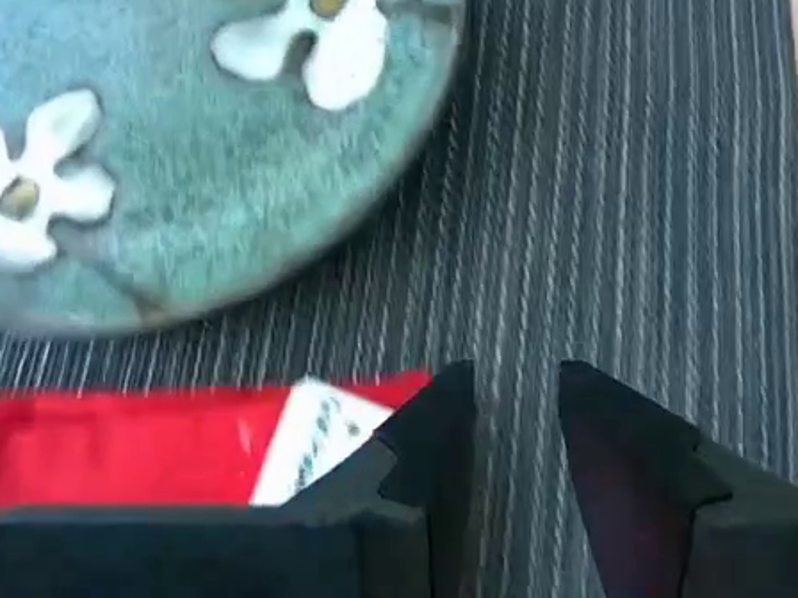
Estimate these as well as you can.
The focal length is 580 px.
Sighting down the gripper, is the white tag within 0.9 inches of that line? Nope.
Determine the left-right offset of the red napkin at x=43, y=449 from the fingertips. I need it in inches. 5.1 inches to the left.
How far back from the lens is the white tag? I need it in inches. 5.9 inches.
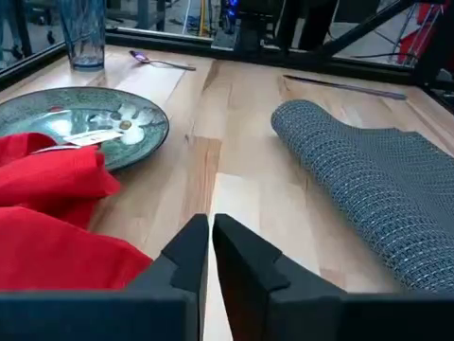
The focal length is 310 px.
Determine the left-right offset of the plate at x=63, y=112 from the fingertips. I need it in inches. 6.1 inches to the left.
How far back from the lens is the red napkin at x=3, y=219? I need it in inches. 7.5 inches.
